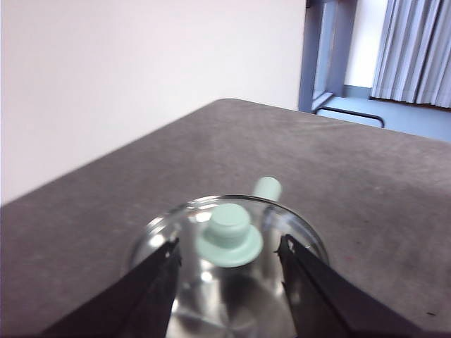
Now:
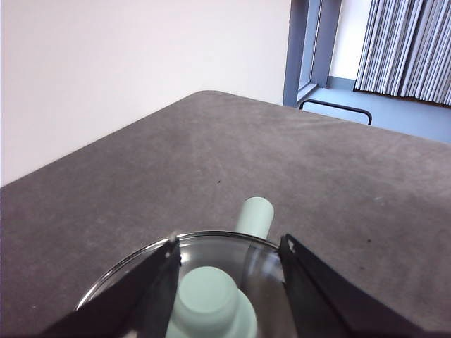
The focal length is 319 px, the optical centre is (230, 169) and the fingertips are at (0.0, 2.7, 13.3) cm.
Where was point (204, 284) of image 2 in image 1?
[228, 211]
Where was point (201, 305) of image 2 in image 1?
[225, 221]
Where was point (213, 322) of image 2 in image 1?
[233, 232]
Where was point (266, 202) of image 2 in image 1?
[276, 182]
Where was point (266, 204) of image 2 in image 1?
[275, 183]
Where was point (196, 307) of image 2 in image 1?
[222, 222]
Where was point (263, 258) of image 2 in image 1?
[275, 216]
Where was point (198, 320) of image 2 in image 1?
[222, 230]
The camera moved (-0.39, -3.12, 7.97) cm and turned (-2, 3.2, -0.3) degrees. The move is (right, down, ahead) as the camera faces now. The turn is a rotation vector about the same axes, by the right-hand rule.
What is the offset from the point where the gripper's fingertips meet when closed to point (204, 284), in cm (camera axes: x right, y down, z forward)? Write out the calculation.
Match in image 1: (228, 211)
Lens distortion: small
Without the rotation = (228, 211) rotated by (2, -3.2, 0.3) degrees = (210, 200)
Disparity in y = 200 - 284 = -84 px
Pixels from centre = 200 - 169 = 31 px
Depth = (focal length × move down - pixels from centre × move ahead) / disparity = (319 × (-3.12) - 31 × 7.97) / (-84) = (-995.28 - 247.07) / (-84) = -1242.35 / (-84) = 14.8 cm
Right of the camera = (x - centre x) × depth / focal length = (204 - 230) × 14.8 / 319 = -1.2 cm
Down from the camera = (y - centre y) × depth / focal length = (284 - 169) × 14.8 / 319 = 5.3 cm
Offset = (right, down, depth) - fingertips = (-1.2, 5.3, 14.8) - (0.0, 2.7, 13.3) = (-1.2, 2.6, 1.5) cm
If I closed now, would that point be between the fingertips? no
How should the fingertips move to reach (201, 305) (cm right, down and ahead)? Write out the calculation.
Match in image 1: (225, 221)
Lens distortion: small
Without the rotation = (225, 221) rotated by (2, -3.2, 0.3) degrees = (207, 210)
Disparity in y = 210 - 305 = -95 px
Pixels from centre = 210 - 169 = 41 px
Depth = (focal length × move down - pixels from centre × move ahead) / disparity = (319 × (-3.12) - 41 × 7.97) / (-95) = (-995.28 - 326.77) / (-95) = -1322.05 / (-95) = 13.9 cm
Right of the camera = (x - centre x) × depth / focal length = (201 - 230) × 13.9 / 319 = -1.3 cm
Down from the camera = (y - centre y) × depth / focal length = (305 - 169) × 13.9 / 319 = 5.9 cm
Offset = (right, down, depth) - fingertips = (-1.3, 5.9, 13.9) - (0.0, 2.7, 13.3) = (-1.3, 3.2, 0.6) cm
If I closed now, would that point be between the fingertips? no
